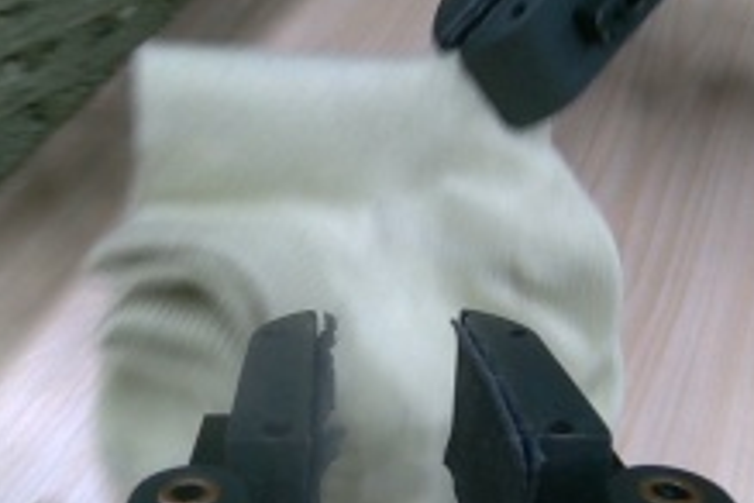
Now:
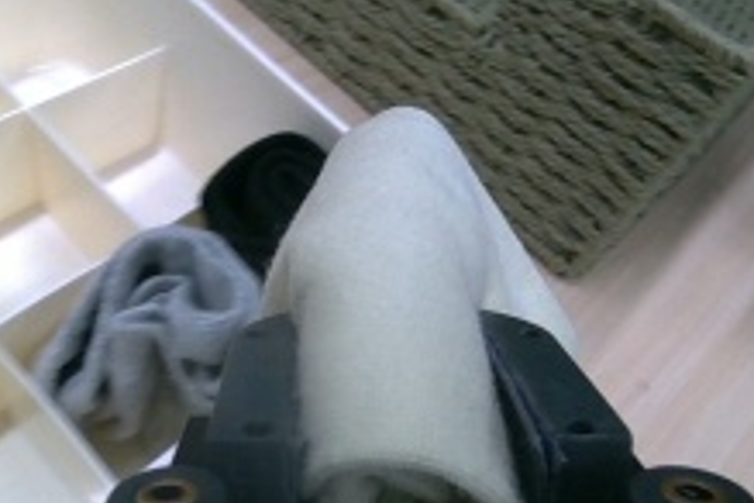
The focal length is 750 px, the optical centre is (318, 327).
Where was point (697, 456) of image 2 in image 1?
out of view
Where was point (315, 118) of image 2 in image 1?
out of view
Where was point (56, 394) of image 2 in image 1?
out of view
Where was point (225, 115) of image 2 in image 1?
out of view
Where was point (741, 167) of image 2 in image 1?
out of view
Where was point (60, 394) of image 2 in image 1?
out of view
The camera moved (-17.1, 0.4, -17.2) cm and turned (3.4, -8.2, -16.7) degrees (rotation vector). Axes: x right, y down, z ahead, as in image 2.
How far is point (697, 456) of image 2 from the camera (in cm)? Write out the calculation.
Match in image 1: out of view, so can't triangulate
Depth by eye ~ 29.4 cm
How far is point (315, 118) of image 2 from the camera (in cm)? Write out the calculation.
Match in image 1: out of view, so can't triangulate
Depth by eye ~ 23.3 cm
